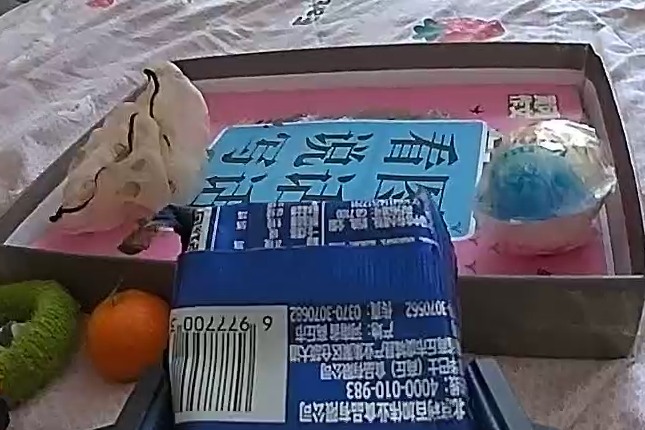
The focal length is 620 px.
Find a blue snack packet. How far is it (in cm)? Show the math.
Pixel: (322, 346)
Edge pixels: (167, 368), (459, 342)
Apparent size = sqrt((459 - 167)**2 + (368 - 342)**2) = 293 px
Real size ~ 5.2 cm
Depth = focal length * real size / apparent size = 620 * 5.2 / 293 = 11.0 cm
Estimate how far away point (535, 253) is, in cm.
24.4
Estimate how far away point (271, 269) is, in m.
0.11
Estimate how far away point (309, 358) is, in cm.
10.3
